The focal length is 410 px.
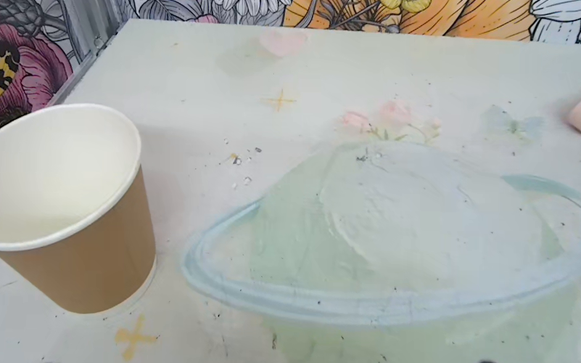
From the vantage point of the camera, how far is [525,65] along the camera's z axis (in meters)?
0.402

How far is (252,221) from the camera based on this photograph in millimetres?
288

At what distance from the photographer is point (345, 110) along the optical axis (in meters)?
0.362

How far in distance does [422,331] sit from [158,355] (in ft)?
0.478

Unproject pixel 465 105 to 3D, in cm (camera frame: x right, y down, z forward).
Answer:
(15.0, -6.3, 36.5)

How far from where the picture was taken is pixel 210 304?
250 mm

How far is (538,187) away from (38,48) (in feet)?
1.560

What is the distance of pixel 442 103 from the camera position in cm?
36.7

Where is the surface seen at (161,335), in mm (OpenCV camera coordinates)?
(-74, 81, 237)

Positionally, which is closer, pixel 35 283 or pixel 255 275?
pixel 35 283

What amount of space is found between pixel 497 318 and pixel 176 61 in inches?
13.47

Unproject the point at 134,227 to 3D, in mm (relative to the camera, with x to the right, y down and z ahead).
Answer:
(-81, 22, 211)

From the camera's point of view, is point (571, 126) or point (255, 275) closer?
point (255, 275)

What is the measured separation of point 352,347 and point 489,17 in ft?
1.204

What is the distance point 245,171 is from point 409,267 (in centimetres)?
13.3

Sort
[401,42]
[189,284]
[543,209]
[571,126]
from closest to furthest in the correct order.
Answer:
[189,284], [543,209], [571,126], [401,42]

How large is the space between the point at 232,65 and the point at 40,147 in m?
0.221

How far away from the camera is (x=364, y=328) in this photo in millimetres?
241

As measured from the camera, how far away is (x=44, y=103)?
0.439 m

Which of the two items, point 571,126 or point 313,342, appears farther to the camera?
point 571,126

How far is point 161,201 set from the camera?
0.978ft

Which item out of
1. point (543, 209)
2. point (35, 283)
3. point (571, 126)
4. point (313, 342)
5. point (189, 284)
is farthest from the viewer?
point (571, 126)

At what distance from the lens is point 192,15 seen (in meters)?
0.486
